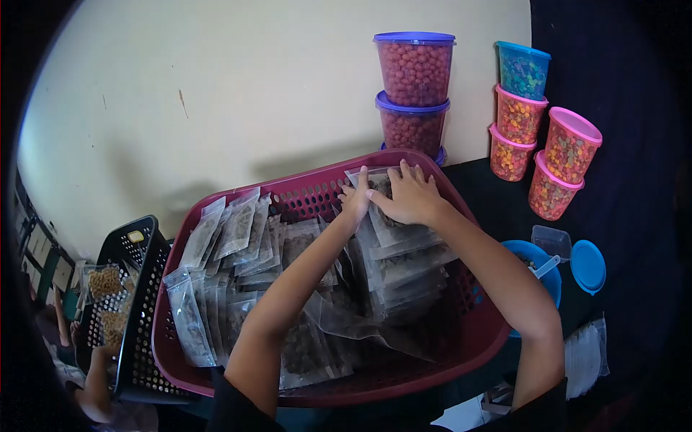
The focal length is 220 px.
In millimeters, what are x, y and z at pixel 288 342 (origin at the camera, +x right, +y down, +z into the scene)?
(-98, 206, 286)

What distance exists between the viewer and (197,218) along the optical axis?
1.362ft

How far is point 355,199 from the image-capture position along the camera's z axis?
350 millimetres

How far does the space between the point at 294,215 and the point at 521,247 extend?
0.529 meters

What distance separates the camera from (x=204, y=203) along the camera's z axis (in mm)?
429

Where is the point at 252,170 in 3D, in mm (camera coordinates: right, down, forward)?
(-394, -153, 809)

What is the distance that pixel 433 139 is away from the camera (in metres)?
0.556

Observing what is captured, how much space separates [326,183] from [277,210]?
13.7cm

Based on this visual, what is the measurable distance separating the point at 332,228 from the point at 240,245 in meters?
0.171

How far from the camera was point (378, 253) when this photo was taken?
0.307m

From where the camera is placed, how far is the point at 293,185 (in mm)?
473

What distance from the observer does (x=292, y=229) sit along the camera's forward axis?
503mm

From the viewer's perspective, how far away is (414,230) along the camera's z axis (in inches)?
12.39

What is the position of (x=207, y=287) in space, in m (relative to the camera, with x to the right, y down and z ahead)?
(-0.265, 0.144, 0.324)

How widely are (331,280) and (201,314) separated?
25.6 cm

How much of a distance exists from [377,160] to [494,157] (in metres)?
0.592

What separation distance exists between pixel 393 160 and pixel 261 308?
0.365 meters

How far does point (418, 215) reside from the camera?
25.8 cm
